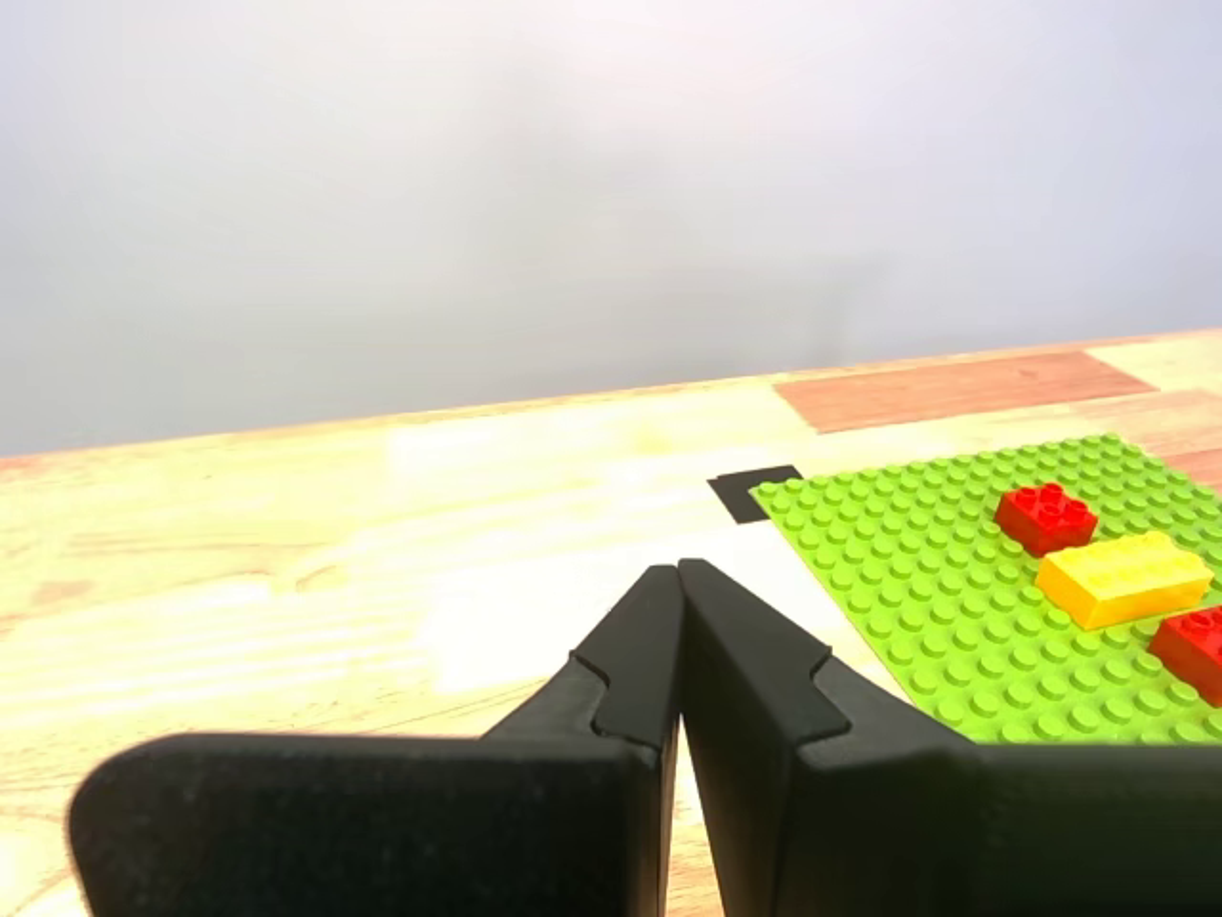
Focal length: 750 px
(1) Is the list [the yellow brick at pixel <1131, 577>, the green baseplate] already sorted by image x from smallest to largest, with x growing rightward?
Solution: no
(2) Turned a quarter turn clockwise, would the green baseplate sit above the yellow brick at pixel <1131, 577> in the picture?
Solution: yes
